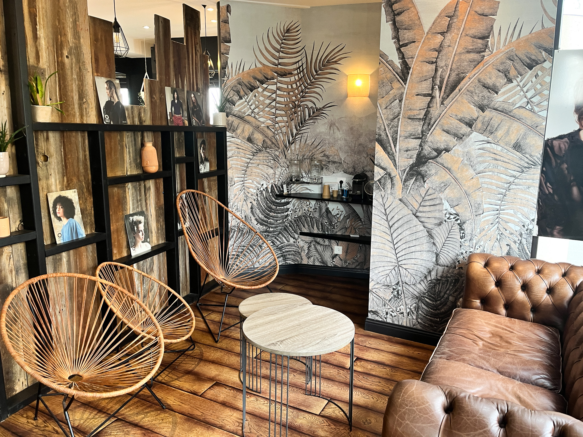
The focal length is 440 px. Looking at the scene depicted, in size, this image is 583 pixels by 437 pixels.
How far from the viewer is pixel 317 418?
2.39 metres

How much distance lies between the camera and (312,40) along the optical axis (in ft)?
14.2

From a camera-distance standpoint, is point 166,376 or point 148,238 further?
point 148,238

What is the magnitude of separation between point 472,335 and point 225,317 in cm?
200

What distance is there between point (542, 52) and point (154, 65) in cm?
266

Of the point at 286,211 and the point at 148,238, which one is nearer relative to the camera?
the point at 148,238

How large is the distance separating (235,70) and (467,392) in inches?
137

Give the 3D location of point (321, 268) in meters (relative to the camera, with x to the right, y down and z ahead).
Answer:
(0.33, 0.55, 4.75)

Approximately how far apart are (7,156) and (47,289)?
0.78 metres

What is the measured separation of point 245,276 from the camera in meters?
3.50

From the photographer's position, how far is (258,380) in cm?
276

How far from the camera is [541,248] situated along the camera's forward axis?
2898mm

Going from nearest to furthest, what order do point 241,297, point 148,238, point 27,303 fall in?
point 27,303, point 148,238, point 241,297

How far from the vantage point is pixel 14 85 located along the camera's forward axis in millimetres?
2246

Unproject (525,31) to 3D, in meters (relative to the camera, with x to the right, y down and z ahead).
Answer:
(1.40, -1.12, 2.63)

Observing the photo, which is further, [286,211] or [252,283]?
[286,211]

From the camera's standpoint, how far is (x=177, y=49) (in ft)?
11.8

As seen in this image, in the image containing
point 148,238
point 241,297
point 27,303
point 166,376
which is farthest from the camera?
point 241,297

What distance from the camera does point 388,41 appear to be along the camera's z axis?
2.96 metres

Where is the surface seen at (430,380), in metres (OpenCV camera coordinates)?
(0.63, 0.73, 1.98)

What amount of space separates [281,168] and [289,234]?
711 millimetres

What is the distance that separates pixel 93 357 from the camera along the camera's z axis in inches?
93.9

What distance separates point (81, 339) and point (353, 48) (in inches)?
134
